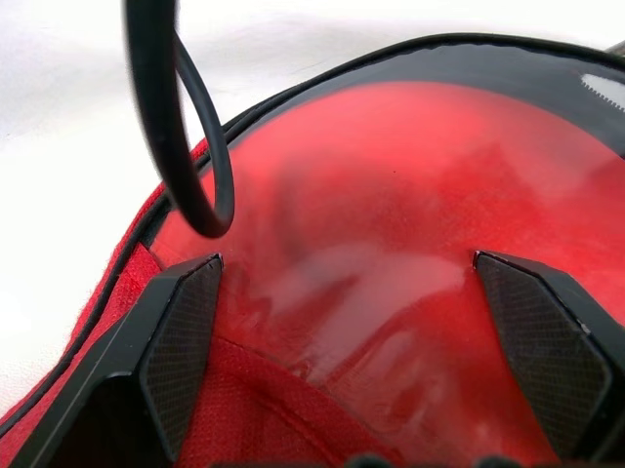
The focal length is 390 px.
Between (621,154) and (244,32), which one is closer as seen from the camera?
(621,154)

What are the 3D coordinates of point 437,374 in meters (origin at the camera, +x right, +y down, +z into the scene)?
(0.030, 0.033, 0.089)

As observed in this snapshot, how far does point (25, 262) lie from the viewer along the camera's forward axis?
0.13 m

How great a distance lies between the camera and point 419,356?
92mm

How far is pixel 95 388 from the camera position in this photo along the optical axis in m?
0.06

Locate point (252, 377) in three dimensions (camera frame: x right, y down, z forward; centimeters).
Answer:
(-1.3, 3.2, 8.7)

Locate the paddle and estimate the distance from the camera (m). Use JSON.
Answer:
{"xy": [411, 225], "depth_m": 0.112}

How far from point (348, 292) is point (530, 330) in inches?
1.67

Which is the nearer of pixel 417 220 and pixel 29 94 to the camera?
pixel 417 220

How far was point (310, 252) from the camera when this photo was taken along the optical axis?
0.11 m

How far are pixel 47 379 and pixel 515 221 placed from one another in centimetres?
13.8

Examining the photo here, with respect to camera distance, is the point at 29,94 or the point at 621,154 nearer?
the point at 621,154

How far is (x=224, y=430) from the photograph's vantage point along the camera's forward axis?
81mm

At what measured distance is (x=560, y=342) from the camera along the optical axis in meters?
0.07

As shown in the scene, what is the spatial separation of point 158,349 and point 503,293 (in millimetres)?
74

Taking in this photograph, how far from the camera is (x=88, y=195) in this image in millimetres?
147

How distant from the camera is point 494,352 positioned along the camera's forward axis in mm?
89

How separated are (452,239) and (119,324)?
86 millimetres
